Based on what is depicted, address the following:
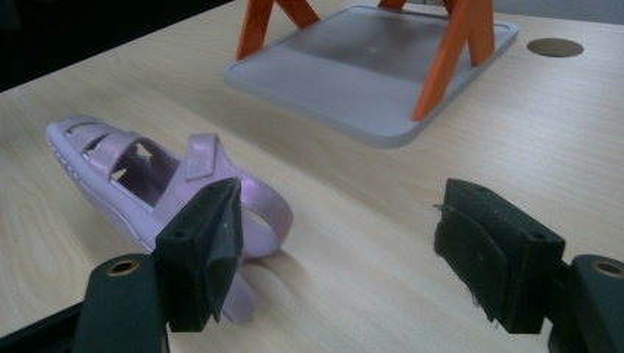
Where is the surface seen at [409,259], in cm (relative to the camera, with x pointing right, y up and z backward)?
(5.4, -4.6, -17.6)

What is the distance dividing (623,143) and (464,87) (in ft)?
0.38

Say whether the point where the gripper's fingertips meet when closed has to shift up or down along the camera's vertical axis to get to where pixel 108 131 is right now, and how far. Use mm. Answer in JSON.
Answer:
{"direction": "up", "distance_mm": 33}

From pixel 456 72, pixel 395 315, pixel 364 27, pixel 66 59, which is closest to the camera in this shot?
pixel 395 315

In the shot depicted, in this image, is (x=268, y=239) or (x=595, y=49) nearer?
(x=268, y=239)

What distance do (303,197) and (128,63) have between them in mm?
387

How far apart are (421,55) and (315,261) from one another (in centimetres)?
25.2

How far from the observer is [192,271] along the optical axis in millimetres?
65

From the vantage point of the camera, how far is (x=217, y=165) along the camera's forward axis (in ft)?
0.51

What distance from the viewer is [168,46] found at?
0.48 meters

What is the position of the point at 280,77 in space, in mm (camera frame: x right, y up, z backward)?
(-33, 105, -338)

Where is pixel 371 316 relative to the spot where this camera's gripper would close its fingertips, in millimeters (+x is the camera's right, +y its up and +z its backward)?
(21, -63, -44)

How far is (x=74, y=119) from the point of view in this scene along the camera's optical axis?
195 millimetres

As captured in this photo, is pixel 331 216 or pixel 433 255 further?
pixel 331 216

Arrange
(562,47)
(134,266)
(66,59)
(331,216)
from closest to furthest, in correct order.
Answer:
(134,266), (331,216), (562,47), (66,59)

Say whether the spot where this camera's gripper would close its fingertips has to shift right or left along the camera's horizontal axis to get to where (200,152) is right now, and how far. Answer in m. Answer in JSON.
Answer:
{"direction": "left", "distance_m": 0.064}

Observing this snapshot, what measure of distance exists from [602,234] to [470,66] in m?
0.18

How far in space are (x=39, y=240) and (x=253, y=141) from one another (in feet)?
0.56

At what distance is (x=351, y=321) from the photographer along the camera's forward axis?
0.16 m

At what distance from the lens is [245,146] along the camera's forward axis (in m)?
0.27

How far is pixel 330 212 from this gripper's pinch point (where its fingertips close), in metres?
0.10

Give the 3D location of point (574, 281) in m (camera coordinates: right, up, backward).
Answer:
(0.051, -0.020, -0.061)

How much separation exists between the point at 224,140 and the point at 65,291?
0.15m

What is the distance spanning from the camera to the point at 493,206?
0.255ft

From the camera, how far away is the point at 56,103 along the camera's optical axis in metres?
0.39

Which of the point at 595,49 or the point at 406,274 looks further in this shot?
the point at 595,49

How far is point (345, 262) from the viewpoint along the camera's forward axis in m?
0.18
